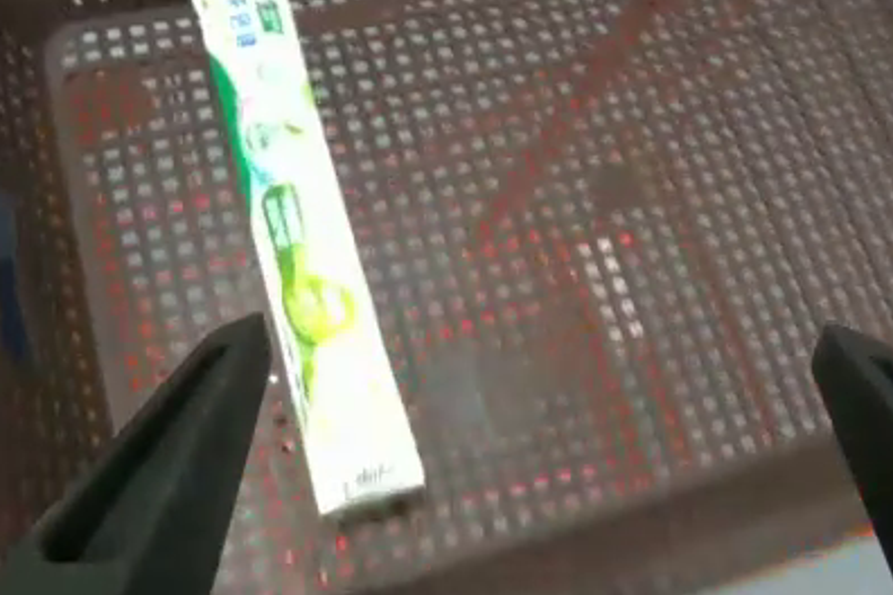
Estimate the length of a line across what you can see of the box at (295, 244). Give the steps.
Real size ≈ 3.9 cm
Edges: (257, 254), (351, 230)
Apparent size = √((351 − 257)² + (254 − 230)²) = 97 px
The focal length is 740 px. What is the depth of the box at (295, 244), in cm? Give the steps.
Depth = focal length × real size / apparent size = 740 × 3.9 / 97 = 29.8 cm
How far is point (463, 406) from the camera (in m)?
0.328
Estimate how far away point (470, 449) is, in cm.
32.3
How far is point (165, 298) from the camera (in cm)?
32.0
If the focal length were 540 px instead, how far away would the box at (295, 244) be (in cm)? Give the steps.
Depth = focal length × real size / apparent size = 540 × 3.9 / 97 = 21.7 cm
